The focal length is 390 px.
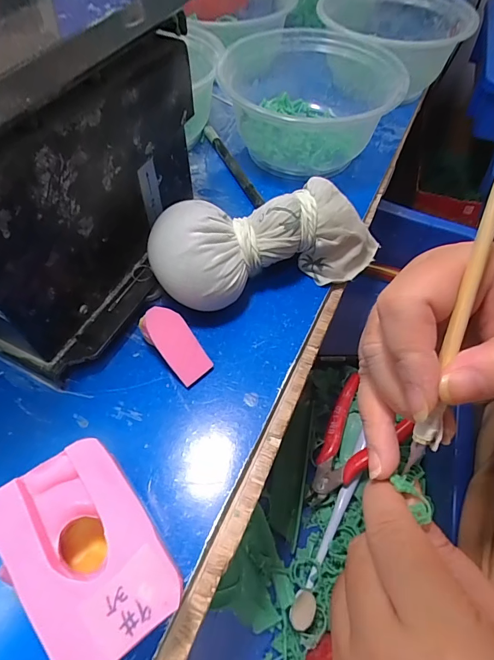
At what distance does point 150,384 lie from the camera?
0.713 feet

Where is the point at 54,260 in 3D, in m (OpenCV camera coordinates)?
(-0.089, -0.032, 0.182)

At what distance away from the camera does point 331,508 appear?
1.039 ft

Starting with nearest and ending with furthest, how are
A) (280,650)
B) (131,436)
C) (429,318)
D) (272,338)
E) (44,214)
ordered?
(429,318) < (44,214) < (131,436) < (272,338) < (280,650)

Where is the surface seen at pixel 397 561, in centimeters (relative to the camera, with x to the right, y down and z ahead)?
(5.1, 7.9, 13.5)

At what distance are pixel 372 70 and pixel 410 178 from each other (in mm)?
465

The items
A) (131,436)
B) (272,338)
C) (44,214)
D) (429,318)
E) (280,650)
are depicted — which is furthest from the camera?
(280,650)

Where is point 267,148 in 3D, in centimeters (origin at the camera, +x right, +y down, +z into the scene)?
(1.5, -13.7, 29.8)

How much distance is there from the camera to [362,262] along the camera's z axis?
0.263 meters

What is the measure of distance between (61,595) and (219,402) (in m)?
0.105

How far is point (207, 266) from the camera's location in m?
0.208

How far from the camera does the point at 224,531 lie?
181 mm

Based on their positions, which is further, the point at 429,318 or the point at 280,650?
the point at 280,650

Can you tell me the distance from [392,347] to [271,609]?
0.234 metres

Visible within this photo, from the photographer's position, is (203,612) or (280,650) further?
(280,650)

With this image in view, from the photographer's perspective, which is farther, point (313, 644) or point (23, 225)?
point (313, 644)

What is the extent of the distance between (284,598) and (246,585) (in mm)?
29

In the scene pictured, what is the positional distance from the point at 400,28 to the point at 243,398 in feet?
1.338

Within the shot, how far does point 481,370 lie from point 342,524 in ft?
0.730

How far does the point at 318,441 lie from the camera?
33.4 centimetres

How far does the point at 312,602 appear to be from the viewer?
10.85 inches

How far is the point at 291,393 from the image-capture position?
22.0cm

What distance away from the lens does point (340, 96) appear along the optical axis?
0.337 m
